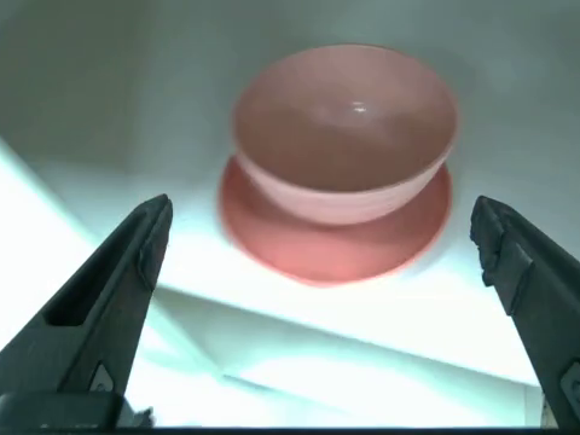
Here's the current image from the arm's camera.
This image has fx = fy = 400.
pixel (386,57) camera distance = 11 in.
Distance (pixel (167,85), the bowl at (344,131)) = 8 in.
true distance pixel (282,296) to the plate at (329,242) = 2 in.
